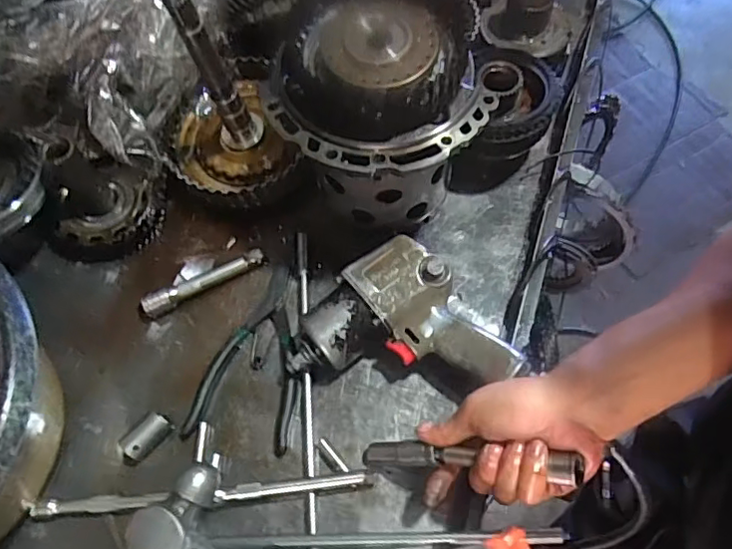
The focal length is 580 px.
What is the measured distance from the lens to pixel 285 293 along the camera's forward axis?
0.591 meters

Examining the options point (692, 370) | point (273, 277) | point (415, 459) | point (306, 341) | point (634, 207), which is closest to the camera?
point (692, 370)

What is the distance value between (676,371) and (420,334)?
0.688 ft

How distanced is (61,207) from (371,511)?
0.437 m

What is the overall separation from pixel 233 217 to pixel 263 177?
0.055m

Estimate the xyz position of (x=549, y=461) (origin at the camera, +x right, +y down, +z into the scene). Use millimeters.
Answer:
(129, 132, 400)

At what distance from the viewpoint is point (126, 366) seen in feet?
1.878

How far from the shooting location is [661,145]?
65.20 inches

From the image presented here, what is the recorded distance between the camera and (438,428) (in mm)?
456

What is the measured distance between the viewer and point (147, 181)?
60.8cm

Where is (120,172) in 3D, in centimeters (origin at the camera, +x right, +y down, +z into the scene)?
(-26.3, -10.9, 64.5)

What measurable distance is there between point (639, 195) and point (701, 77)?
509 millimetres

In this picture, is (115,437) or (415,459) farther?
(115,437)

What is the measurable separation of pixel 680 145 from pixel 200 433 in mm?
1630

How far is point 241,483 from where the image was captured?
513 mm

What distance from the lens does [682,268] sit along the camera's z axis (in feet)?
4.645

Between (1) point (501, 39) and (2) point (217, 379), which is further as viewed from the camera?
(1) point (501, 39)

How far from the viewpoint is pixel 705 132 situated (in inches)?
65.47

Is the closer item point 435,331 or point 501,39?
point 435,331

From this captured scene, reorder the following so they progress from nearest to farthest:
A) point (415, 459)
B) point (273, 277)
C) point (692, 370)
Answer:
point (692, 370) < point (415, 459) < point (273, 277)

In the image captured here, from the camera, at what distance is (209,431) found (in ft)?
1.756

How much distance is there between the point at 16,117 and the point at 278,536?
1.543 ft

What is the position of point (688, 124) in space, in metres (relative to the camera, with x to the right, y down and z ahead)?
(0.965, -0.450, 1.676)
